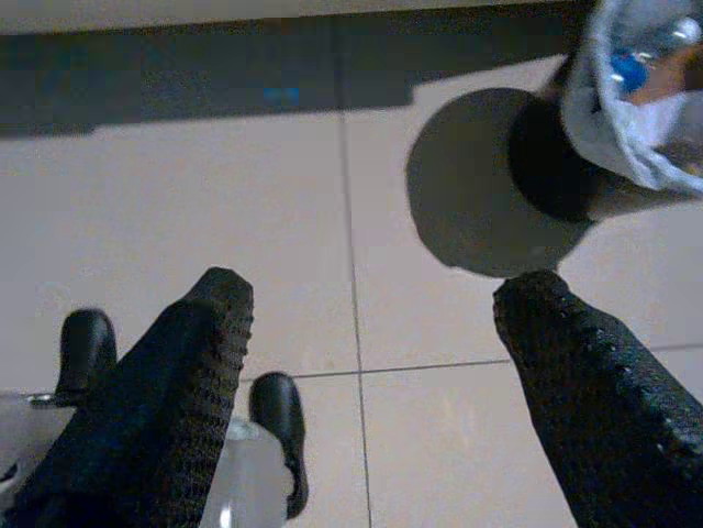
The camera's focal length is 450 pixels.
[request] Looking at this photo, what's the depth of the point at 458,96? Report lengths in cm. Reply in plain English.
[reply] The estimated depth of the point at 458,96 from the camera is 66.0cm.
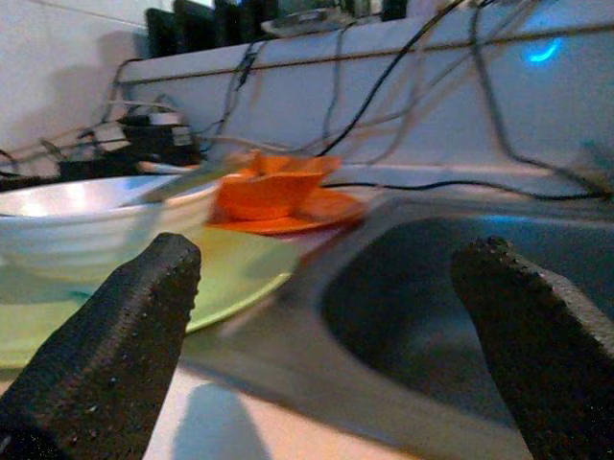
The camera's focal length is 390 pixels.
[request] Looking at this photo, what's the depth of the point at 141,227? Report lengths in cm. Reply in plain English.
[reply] The estimated depth of the point at 141,227 from the camera is 22.4cm.
